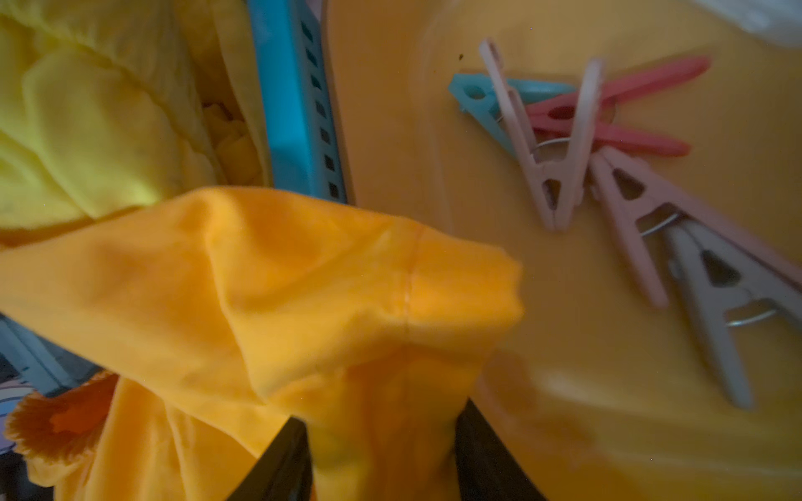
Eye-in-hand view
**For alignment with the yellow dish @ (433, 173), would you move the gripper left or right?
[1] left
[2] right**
2

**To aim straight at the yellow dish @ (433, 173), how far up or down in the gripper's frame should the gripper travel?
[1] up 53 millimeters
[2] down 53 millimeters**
1

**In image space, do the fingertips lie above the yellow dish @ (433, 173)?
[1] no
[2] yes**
1

